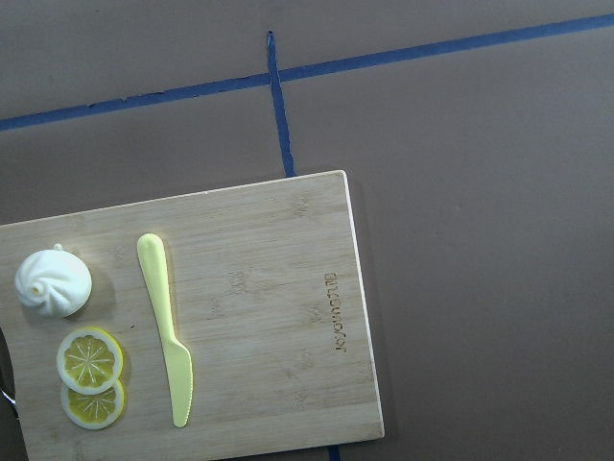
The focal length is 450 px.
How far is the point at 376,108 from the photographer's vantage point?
38.2cm

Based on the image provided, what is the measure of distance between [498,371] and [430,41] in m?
0.293

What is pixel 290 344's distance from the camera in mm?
388

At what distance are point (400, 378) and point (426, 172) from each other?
7.29 inches

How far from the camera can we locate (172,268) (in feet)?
1.265

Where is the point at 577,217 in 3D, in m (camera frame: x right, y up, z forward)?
(0.232, 0.013, 0.383)

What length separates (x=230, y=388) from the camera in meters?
0.394

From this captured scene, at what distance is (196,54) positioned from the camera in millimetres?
385

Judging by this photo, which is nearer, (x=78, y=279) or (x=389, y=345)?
(x=78, y=279)

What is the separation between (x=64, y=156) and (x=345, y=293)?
27.7 centimetres

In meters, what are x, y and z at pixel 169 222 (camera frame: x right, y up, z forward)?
(-0.118, 0.009, 0.383)

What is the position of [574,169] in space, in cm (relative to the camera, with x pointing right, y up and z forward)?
(22.7, 5.4, 38.0)

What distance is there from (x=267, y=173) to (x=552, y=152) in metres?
0.244

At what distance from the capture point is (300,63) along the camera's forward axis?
1.252ft

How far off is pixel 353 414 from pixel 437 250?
0.531 feet

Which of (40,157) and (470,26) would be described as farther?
(40,157)

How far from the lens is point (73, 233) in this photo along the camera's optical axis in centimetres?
38.7

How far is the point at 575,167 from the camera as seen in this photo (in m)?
0.380

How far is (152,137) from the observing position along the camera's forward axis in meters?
0.392

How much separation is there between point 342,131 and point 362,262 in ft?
0.380
